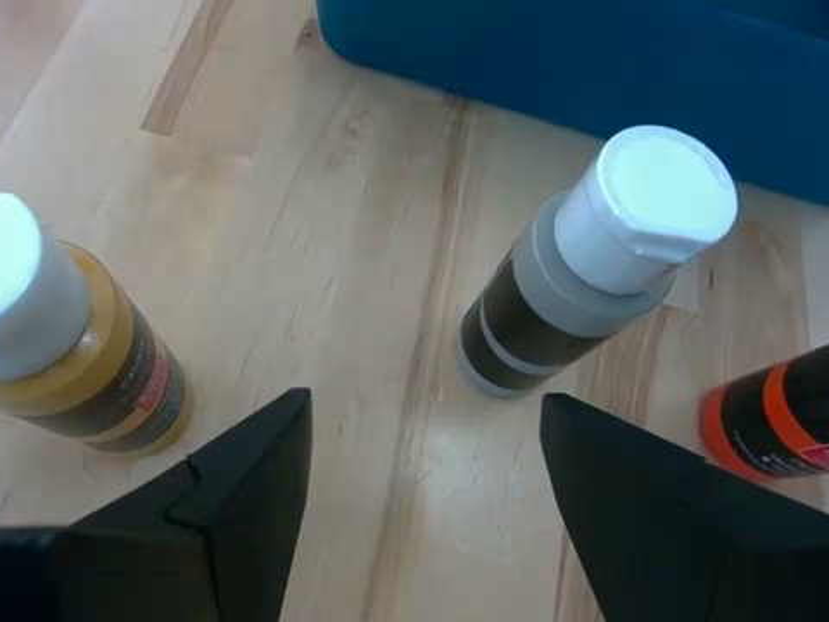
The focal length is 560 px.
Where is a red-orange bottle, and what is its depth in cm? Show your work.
Location: (822, 415)
Edge pixels: (809, 353), (826, 471)
Size in the image = sqrt((826 - 809)^2 + (471 - 353)^2) = 119 px
Actual size ≈ 3.3 cm
Depth = focal length * actual size / size in the image = 560 * 3.3 / 119 = 15.5 cm
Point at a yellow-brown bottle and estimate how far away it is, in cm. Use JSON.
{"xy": [12, 329], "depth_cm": 8.4}
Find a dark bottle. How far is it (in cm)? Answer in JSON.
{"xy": [589, 260], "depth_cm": 11.0}
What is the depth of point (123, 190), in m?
0.201
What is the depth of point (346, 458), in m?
0.175
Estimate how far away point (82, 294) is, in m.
0.099
